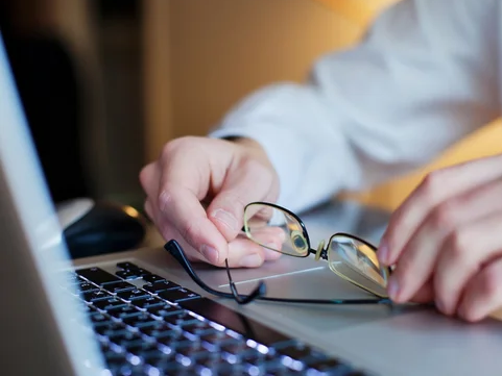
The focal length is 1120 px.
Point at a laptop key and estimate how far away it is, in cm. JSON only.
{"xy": [97, 276], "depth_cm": 69.6}
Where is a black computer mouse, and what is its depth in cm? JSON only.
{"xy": [99, 227], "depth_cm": 84.7}
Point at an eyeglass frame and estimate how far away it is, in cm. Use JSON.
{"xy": [262, 285], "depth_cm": 64.3}
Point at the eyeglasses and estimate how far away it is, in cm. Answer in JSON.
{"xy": [299, 244], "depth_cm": 71.5}
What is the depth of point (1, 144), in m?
0.444
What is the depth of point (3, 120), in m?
0.449
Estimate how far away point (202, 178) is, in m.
0.809
